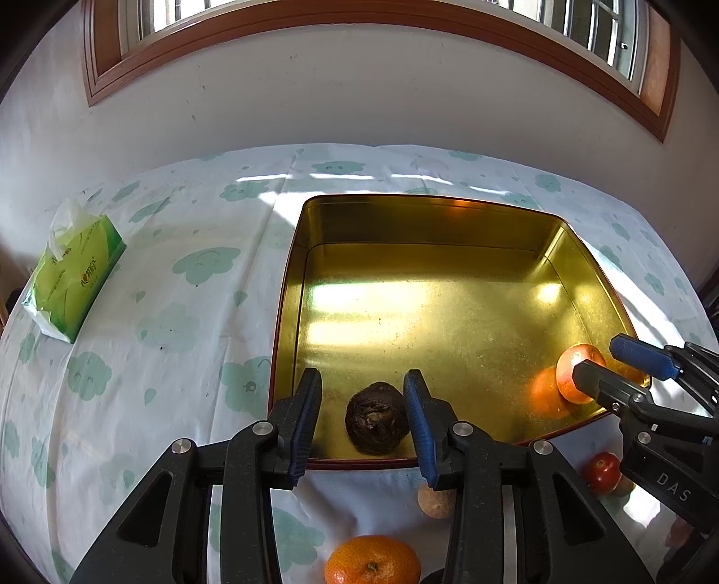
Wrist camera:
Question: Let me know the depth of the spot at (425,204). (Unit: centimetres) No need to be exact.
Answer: 20cm

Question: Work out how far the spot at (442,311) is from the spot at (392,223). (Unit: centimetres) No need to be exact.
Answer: 8cm

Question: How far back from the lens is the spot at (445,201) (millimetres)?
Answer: 199mm

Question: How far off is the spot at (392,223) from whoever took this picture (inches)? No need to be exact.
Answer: 8in

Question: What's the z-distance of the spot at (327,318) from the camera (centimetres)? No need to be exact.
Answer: 18cm

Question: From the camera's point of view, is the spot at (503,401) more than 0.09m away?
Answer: yep

